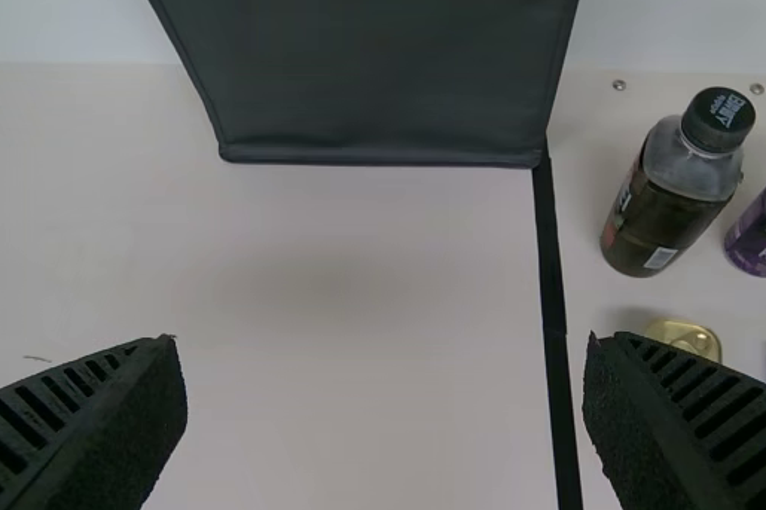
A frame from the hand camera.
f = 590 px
Query: Width of the bottle @ <684, 176> greater than 3 cm?
Result: Yep.
Query: Which has the larger distance to the camera, the bottle @ <684, 176> or the black strip @ <559, 424>?
Result: black strip
Query: Please estimate how far the bottle @ <684, 176> lies from the black strip @ <559, 424>. Report lengths in centimetres. Number only.
Result: 19.8
